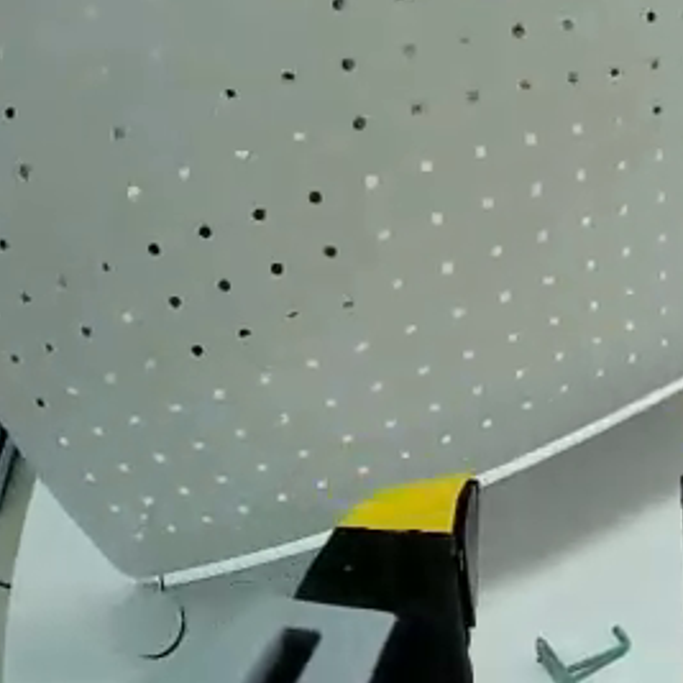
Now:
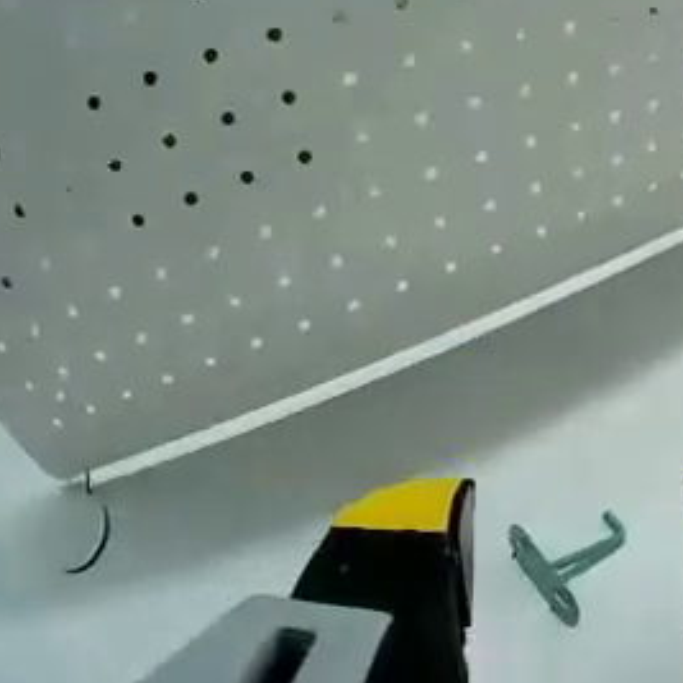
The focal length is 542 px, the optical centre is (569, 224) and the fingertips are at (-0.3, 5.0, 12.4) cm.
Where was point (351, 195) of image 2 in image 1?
[390, 332]
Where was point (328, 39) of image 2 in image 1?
[364, 201]
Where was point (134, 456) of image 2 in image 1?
[205, 565]
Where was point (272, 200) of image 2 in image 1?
[318, 337]
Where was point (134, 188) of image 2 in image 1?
[193, 322]
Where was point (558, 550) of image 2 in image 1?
[573, 657]
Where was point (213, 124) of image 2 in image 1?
[264, 273]
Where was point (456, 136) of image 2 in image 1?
[482, 283]
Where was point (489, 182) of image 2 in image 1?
[515, 321]
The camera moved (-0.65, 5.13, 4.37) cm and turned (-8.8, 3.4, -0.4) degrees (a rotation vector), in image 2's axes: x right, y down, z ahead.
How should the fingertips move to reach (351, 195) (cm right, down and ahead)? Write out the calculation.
Same point in image 1: (390, 332)
Lens distortion: too large to triangulate
Depth by eye ≈ 21.8 cm
Right of the camera ≈ -9.3 cm
Down from the camera ≈ -1.2 cm
From the fingertips = (right, down, depth) - fingertips = (-9.3, -1.2, 21.8) - (-0.3, 5.0, 12.4) = (-9.0, -6.2, 9.4) cm
Between the fingers? no
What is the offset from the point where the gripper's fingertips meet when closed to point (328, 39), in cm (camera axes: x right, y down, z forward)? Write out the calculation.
Same point in image 1: (364, 201)
Lens distortion: too large to triangulate
Depth by eye ≈ 18.4 cm
Right of the camera ≈ -9.2 cm
Down from the camera ≈ -7.1 cm
From the fingertips = (right, down, depth) - fingertips = (-9.2, -7.1, 18.4) - (-0.3, 5.0, 12.4) = (-8.9, -12.1, 6.0) cm
Between the fingers? no
